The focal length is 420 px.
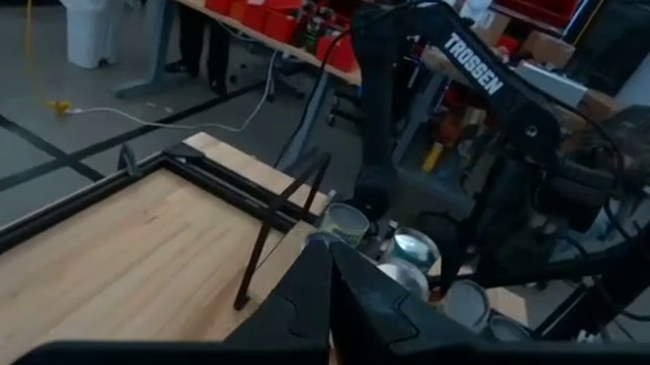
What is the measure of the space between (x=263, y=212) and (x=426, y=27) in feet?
1.326

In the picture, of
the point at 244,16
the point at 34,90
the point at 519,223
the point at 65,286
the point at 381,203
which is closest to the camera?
the point at 65,286

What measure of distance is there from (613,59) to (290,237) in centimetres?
463.5

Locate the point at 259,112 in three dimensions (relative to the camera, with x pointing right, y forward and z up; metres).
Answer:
(-0.522, 3.304, 0.552)

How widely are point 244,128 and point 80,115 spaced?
1064 millimetres

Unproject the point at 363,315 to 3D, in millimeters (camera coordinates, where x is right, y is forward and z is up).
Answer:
(6, 70, -22)

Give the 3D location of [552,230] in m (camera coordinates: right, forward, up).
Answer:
(0.291, 0.554, -0.062)

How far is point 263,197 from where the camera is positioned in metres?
0.792

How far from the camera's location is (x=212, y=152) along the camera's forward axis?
2.881 ft

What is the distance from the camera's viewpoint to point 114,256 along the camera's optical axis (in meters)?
0.566

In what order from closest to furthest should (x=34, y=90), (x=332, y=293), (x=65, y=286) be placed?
(x=332, y=293), (x=65, y=286), (x=34, y=90)

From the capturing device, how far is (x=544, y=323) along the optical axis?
66.3cm

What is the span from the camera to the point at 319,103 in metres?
2.611

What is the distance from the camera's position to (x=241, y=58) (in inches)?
150.65

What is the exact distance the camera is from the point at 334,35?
2160 millimetres

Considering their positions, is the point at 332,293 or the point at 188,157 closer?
the point at 332,293

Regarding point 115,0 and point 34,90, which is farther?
point 115,0

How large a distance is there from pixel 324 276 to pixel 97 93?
310.8 centimetres

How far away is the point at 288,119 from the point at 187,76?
91.7 centimetres

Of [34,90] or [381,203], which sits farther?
[34,90]

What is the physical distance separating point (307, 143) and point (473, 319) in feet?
7.394

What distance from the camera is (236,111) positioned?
10.433 ft

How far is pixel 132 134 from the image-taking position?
2.440 meters
